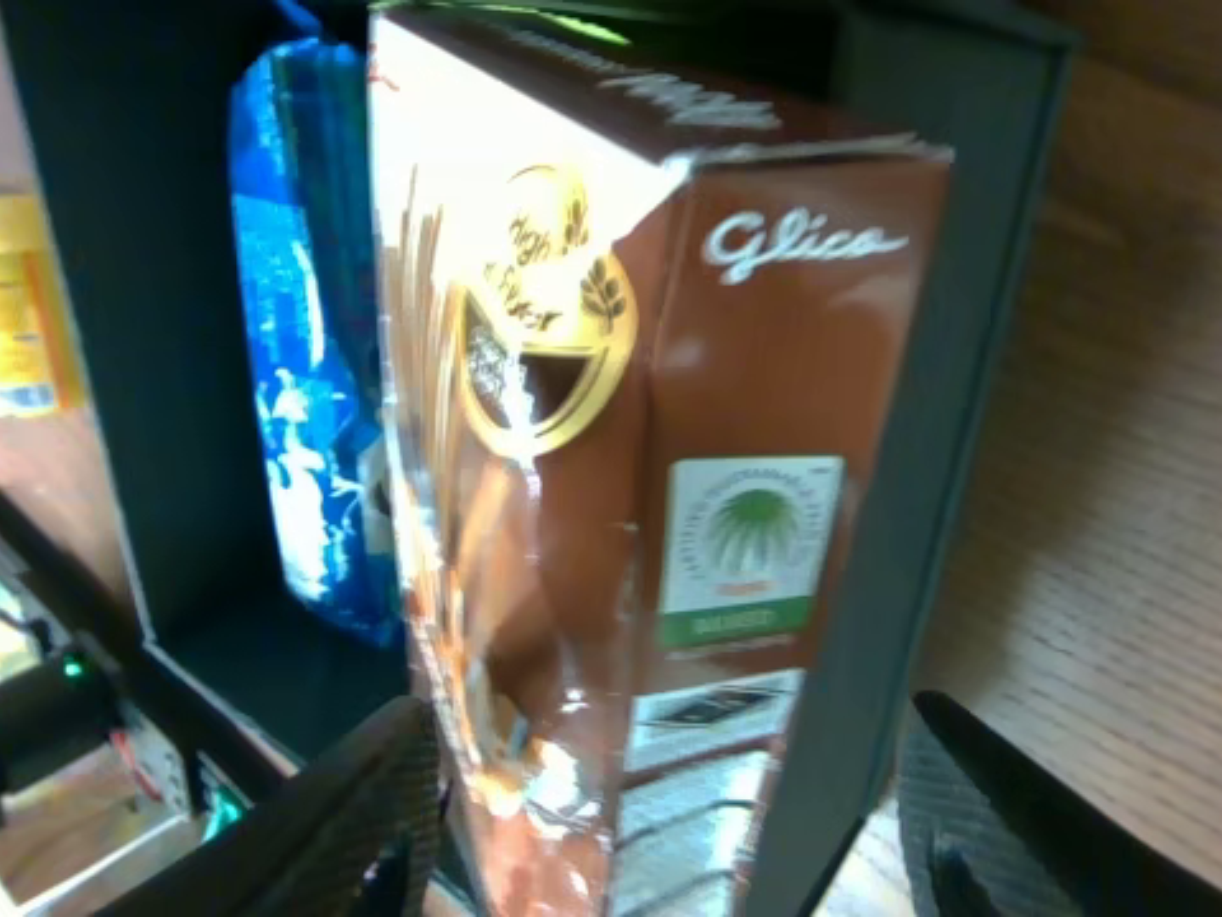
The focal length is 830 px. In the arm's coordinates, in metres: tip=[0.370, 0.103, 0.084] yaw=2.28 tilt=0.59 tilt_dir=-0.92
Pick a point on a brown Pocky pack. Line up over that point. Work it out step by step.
Brown Pocky pack: pixel (655, 230)
Spot straight below the gripper: (655, 757)
Offset right in the image ≈ 0.009 m
Offset up in the image ≈ 0.061 m
Image right, in the arm's axes = (cos(yaw), sin(yaw)) = (cos(2.28), sin(2.28)) = (-0.651, 0.759)
Image up, in the arm's axes = (-sin(yaw), cos(yaw)) = (-0.759, -0.651)
Move = offset right × image right + offset up × image up = 0.009 × (-0.651, 0.759) + 0.061 × (-0.759, -0.651) = (-0.052, -0.033) m
Target = tip + move = (0.370, 0.103) + (-0.052, -0.033) = (0.318, 0.070) m
Length of the move = √((-0.052)² + (-0.033)²) = 0.062 m
Lined up before the move (within 0.02 m)? 0.062 ≥ 0.02, so no
